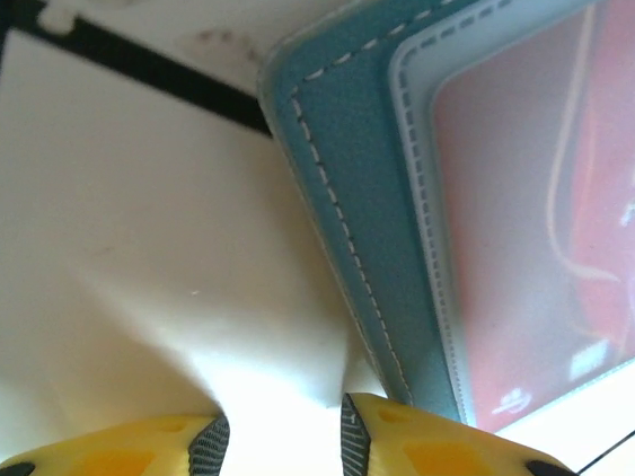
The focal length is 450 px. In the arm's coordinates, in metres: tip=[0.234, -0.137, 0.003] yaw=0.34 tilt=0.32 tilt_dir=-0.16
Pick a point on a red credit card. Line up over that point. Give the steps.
Red credit card: at (579, 202)
Going straight down, the gripper lands at: (278, 412)
Offset right in the picture ~ 0.056 m
Offset up in the picture ~ 0.043 m
Picture right, in the arm's axes = (cos(yaw), sin(yaw)) = (cos(0.34), sin(0.34)) = (0.943, 0.333)
Picture up, in the arm's axes = (-sin(yaw), cos(yaw)) = (-0.333, 0.943)
Move = offset right * picture right + offset up * picture up = 0.056 * (0.943, 0.333) + 0.043 * (-0.333, 0.943) = (0.038, 0.059) m
Goal = tip + move = (0.234, -0.137) + (0.038, 0.059) = (0.272, -0.078) m
Length of the move = sqrt(0.038**2 + 0.059**2) = 0.070 m
Lined up before the move (within 0.02 m)? 0.070 >= 0.02, so no
